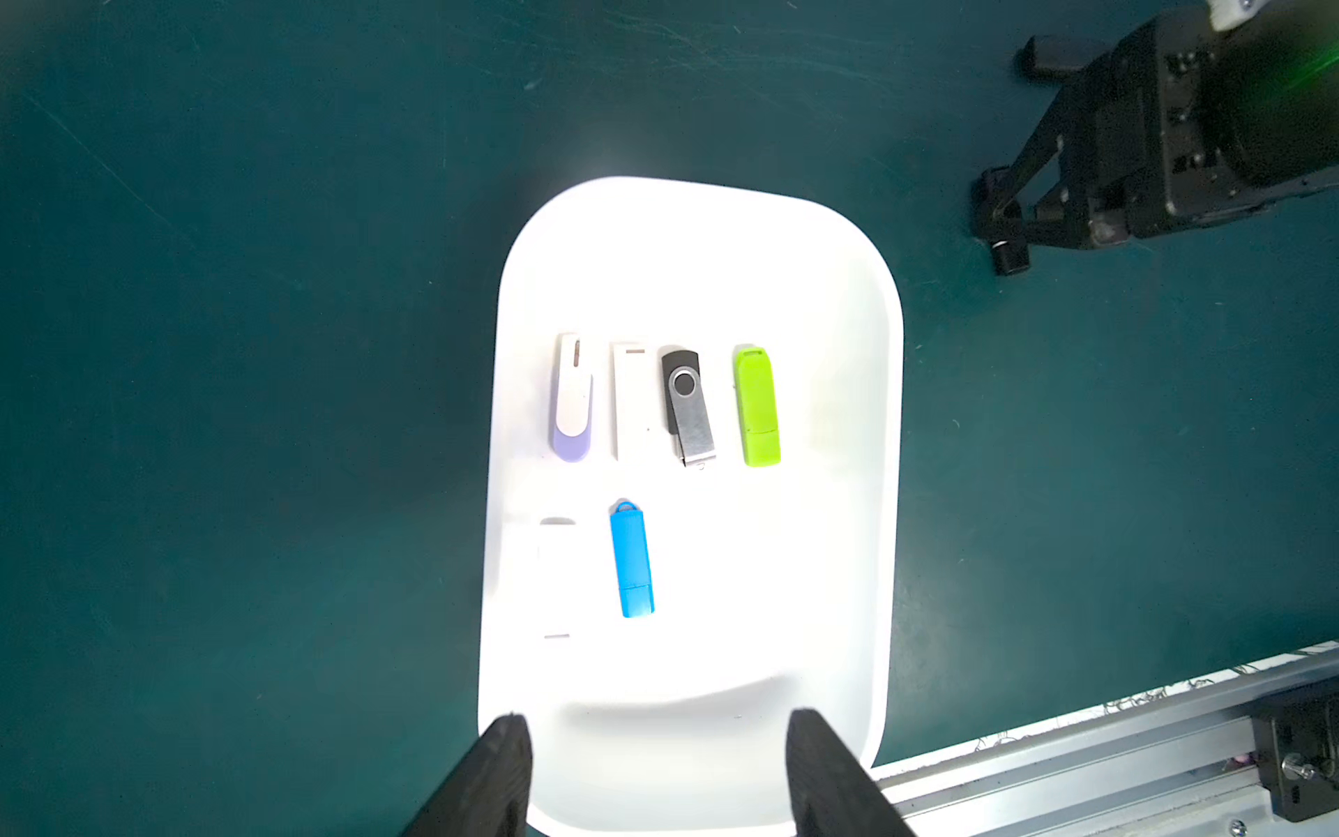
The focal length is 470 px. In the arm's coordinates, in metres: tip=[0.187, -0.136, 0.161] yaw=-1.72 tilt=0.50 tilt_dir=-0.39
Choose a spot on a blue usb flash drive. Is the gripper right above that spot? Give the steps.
Blue usb flash drive: pixel (625, 521)
Going straight down, the gripper lands at: (626, 549)
Gap right in the picture ~ -0.001 m
Gap up in the picture ~ 0.013 m
Picture right, in the arm's axes = (cos(yaw), sin(yaw)) = (cos(-1.72), sin(-1.72)) = (-0.149, -0.989)
Picture up, in the arm's axes = (-sin(yaw), cos(yaw)) = (0.989, -0.149)
Move = gap right * picture right + gap up * picture up = -0.001 * (-0.149, -0.989) + 0.013 * (0.989, -0.149) = (0.013, -0.001) m
Target = tip + move = (0.187, -0.136) + (0.013, -0.001) = (0.200, -0.137) m
Length of the move = sqrt(0.013**2 + (-0.001)**2) = 0.013 m
Lined up (within 0.02 m)? 0.013 < 0.02, so yes
